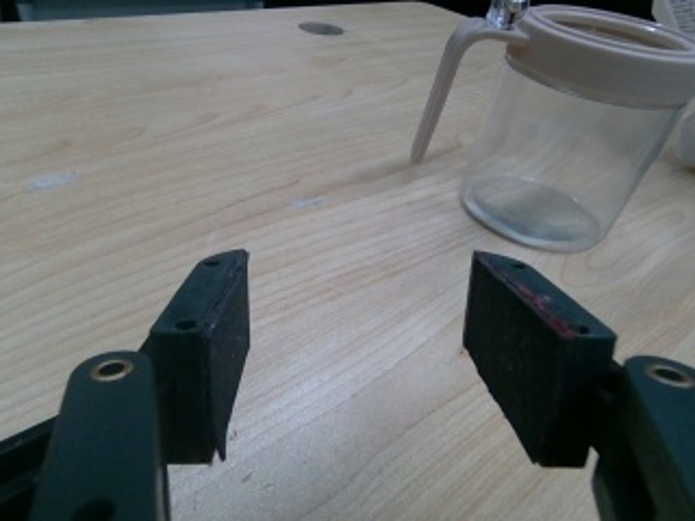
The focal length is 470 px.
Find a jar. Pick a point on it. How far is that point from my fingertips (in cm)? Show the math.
Where the fingertips would meet: pixel (353, 292), depth ≈ 11.4 cm
Jar: pixel (574, 131), depth ≈ 19.6 cm
Ahead = object depth - fingertip depth = 19.6 - 11.4 = 8.2 cm
Right of the fingertips ≈ 10.0 cm
Down from the fingertips ≈ -6.2 cm
Distance = √(ahead² + right² + down²) = √(8.2² + 10.0² + (-6.2)²) = 14.3 cm
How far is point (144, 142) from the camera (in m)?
0.271
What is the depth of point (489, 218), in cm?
23.7
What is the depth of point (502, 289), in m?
0.087
